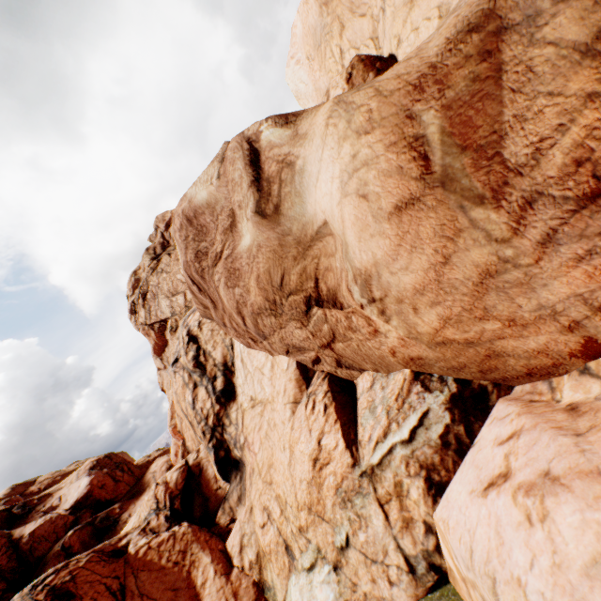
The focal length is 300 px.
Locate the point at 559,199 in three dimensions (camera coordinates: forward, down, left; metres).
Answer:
(4.43, -1.49, -3.82)

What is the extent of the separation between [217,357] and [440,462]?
1141 cm

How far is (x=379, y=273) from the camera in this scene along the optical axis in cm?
646

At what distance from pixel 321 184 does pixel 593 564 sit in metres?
7.32

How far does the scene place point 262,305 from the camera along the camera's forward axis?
34.1 feet

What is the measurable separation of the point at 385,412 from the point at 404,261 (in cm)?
397

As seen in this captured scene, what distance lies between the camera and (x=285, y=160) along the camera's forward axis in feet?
27.8

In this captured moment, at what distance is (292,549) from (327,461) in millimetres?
3041

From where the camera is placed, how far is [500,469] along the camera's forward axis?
5242 millimetres

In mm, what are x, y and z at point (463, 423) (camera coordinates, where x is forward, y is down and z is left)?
(6680, 2745, -3622)

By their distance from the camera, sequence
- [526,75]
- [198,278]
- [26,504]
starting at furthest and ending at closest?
[26,504] > [198,278] > [526,75]

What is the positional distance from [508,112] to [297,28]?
1642cm

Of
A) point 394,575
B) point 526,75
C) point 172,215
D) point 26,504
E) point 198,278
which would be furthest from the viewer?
point 26,504

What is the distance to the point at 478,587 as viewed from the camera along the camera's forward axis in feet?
14.9

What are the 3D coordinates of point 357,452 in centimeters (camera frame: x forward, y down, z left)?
(769, 388, -145)

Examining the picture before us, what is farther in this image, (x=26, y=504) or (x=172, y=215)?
(x=26, y=504)

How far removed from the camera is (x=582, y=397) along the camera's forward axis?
5254 millimetres

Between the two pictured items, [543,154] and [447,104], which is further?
[447,104]

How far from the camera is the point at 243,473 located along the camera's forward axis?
13.3 meters

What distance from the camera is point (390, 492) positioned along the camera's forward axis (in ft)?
22.4

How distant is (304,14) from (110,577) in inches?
964

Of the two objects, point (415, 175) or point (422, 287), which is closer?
point (415, 175)

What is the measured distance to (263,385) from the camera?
12.7m
